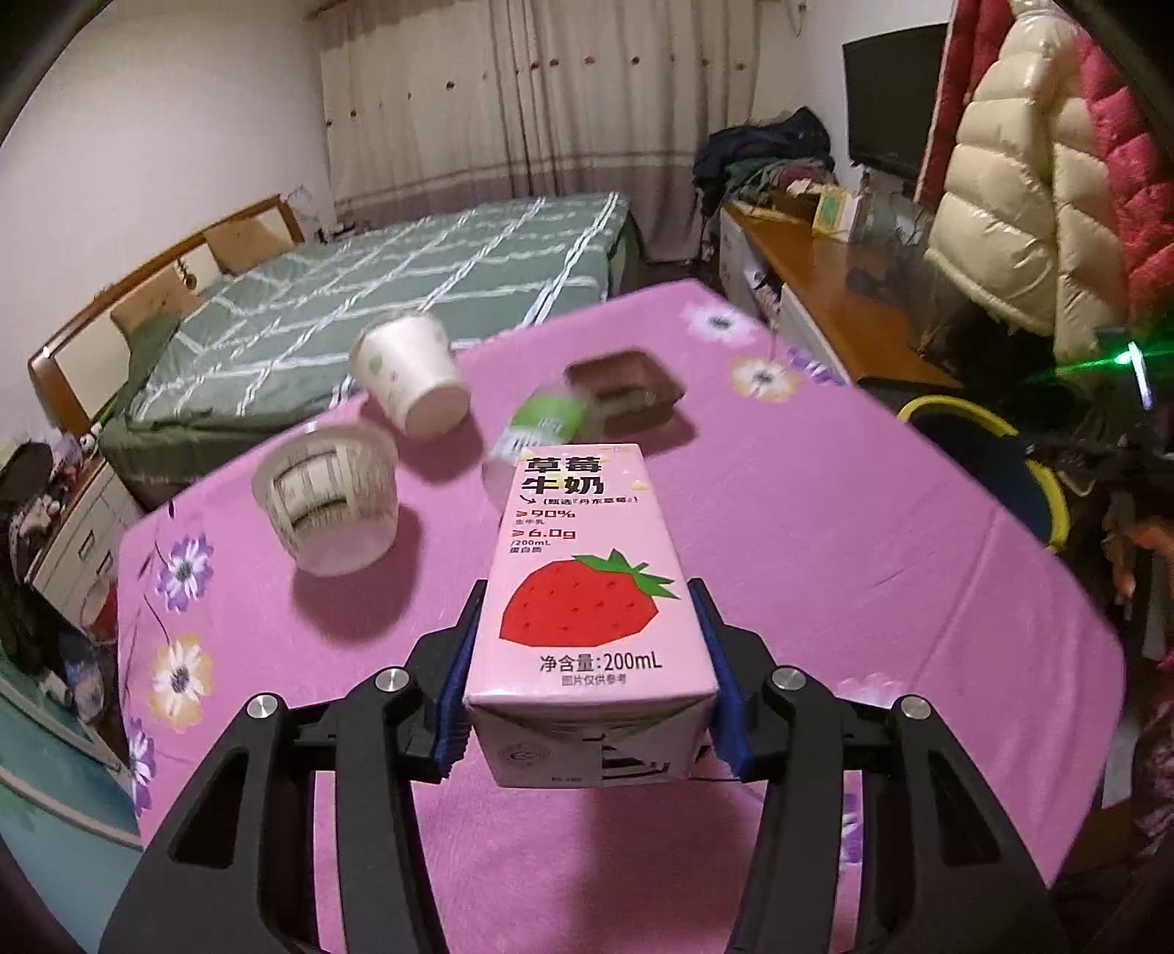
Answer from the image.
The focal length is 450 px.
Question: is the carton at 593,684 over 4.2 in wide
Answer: no

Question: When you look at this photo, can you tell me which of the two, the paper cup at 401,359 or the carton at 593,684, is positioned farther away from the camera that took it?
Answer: the paper cup

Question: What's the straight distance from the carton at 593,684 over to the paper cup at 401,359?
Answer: 27.4 cm

